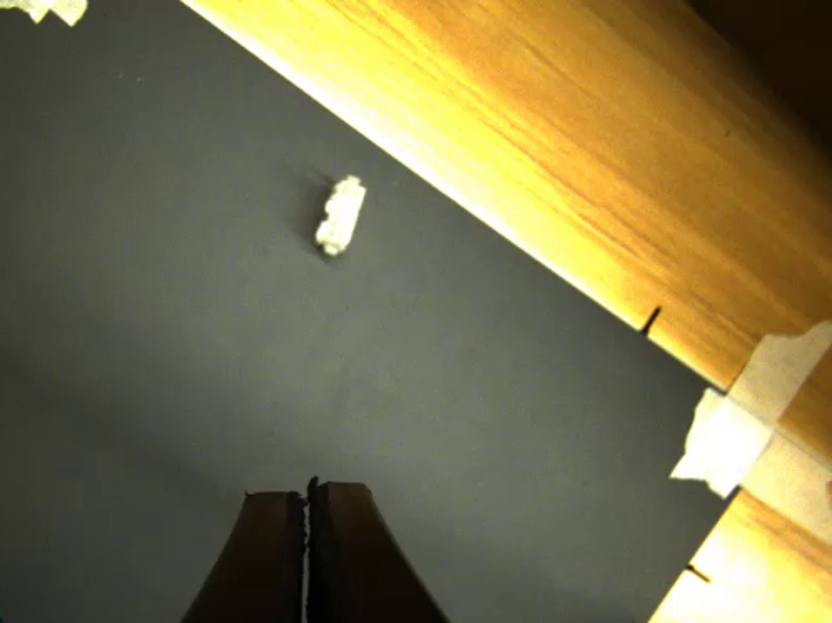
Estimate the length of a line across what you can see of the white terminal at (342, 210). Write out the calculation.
Actual size ≈ 2.7 cm
Edge pixels: (327, 254), (353, 178)
Apparent size = √((353 − 327)² + (254 − 178)²) = 80 px
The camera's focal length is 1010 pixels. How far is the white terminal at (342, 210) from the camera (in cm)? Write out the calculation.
Depth = focal length × actual size / apparent size = 1010 × 2.7 / 80 = 34.1 cm
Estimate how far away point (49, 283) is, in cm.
34.3
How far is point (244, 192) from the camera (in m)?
0.350
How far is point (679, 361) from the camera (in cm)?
37.7
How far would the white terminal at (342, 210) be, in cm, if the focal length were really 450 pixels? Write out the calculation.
Depth = focal length × actual size / apparent size = 450 × 2.7 / 80 = 15.2 cm
